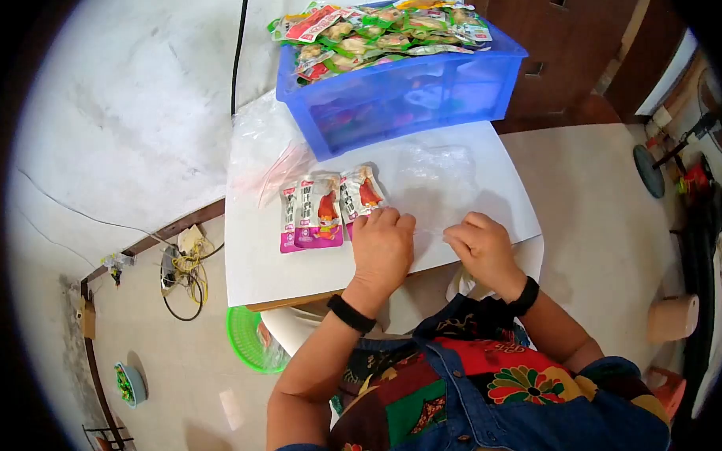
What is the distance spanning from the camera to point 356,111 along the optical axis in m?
0.385

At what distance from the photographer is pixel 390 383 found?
0.245 m

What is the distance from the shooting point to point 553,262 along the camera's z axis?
801mm

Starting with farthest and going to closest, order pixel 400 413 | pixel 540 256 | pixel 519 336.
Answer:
1. pixel 540 256
2. pixel 519 336
3. pixel 400 413

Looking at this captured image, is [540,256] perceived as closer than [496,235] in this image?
No

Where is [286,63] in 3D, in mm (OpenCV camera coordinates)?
(-135, -283, 347)

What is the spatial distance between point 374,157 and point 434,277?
1.866 feet

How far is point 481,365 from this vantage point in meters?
0.222

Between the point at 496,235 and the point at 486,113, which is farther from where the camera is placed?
the point at 486,113

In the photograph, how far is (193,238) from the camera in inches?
42.09

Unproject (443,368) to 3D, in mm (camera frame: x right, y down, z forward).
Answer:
(90, 160, 229)

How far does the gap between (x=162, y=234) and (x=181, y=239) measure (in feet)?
0.646

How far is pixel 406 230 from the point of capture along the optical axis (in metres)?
0.292

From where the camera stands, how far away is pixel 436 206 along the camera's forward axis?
0.395 metres

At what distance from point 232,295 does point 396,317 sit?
600 millimetres

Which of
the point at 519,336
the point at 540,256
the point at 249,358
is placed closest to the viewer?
the point at 519,336

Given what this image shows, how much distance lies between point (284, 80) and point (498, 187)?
1.356ft

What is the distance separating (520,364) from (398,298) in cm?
66.4

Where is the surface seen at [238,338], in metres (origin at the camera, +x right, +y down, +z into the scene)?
(-0.506, 0.455, 0.826)

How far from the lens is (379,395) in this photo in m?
0.226

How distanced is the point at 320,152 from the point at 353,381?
0.433 m

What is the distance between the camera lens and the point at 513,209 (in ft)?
1.226
